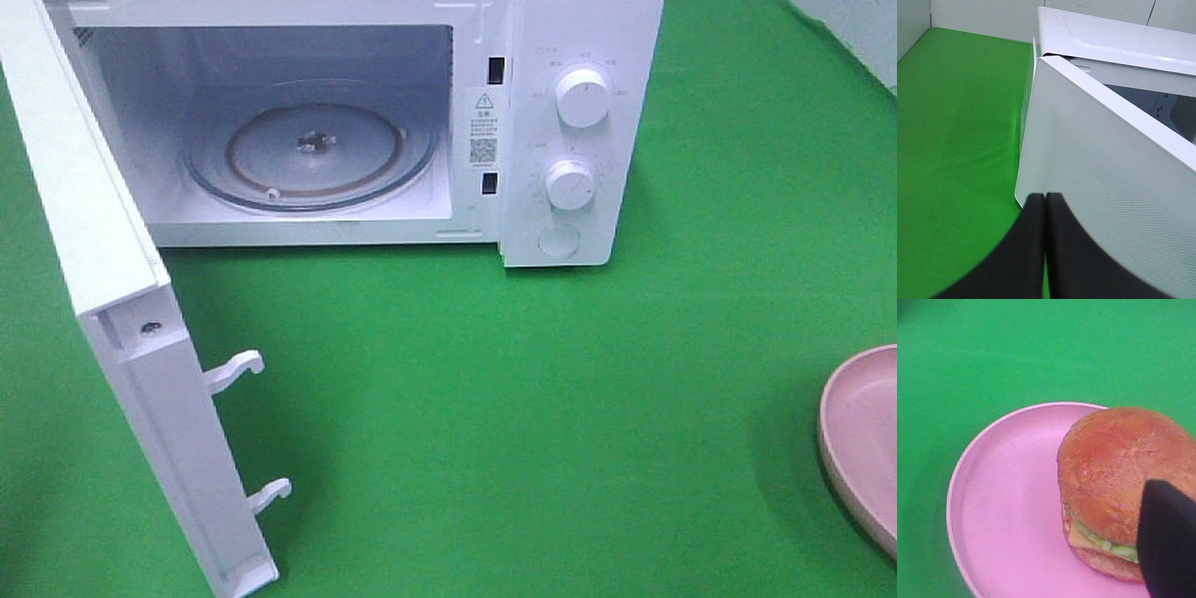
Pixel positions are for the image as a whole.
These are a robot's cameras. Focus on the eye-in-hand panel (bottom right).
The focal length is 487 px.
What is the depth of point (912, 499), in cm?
39.5
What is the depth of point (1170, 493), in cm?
10.8
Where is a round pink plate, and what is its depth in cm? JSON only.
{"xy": [1012, 537], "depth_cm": 36.9}
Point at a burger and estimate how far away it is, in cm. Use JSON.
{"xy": [1130, 478], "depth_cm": 30.8}
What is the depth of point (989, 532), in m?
0.370
